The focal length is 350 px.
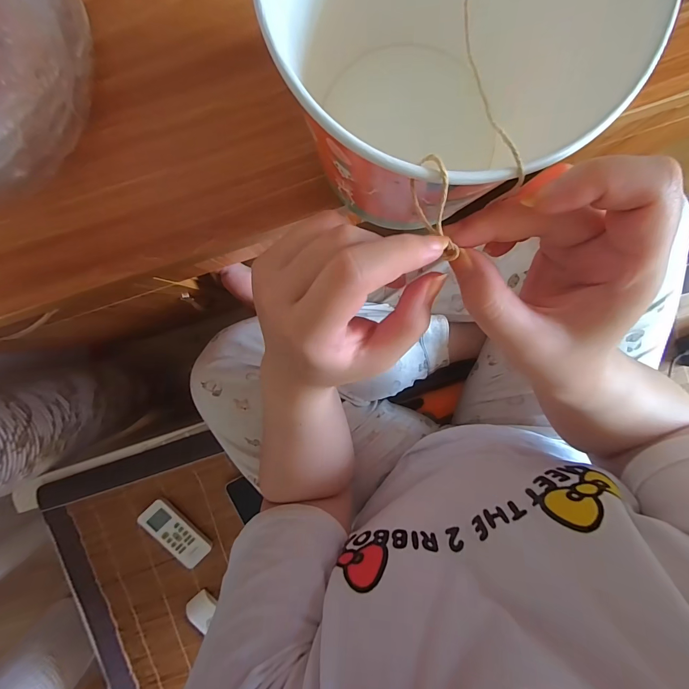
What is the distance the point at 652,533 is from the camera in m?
0.216

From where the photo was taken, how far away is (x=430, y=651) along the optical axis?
215mm

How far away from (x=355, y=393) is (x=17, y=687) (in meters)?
0.962

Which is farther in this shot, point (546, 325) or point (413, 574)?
point (413, 574)

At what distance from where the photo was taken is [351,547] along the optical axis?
30.4 cm

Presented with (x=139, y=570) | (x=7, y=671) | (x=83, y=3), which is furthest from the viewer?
(x=7, y=671)

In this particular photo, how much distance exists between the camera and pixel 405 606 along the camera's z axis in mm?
244

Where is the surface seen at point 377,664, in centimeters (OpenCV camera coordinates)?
(2.0, 19.4, 21.2)

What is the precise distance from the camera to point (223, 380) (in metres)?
0.386

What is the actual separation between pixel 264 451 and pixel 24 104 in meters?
0.309

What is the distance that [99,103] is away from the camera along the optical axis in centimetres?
25.7

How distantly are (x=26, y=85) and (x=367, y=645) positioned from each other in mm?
412

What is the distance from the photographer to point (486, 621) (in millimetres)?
221

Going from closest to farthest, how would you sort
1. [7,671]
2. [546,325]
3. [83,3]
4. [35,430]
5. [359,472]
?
1. [546,325]
2. [83,3]
3. [359,472]
4. [35,430]
5. [7,671]

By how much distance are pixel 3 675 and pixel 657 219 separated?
48.06 inches

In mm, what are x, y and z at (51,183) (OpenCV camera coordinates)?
(-216, -119, 258)

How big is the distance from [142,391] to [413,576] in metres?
0.843

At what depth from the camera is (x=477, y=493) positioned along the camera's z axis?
1.009 feet

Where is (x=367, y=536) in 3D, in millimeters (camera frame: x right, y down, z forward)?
(20, 169, 308)

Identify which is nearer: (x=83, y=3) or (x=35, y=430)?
(x=83, y=3)

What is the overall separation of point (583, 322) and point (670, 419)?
216 mm

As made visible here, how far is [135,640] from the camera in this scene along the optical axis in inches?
25.19

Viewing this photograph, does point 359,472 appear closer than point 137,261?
No
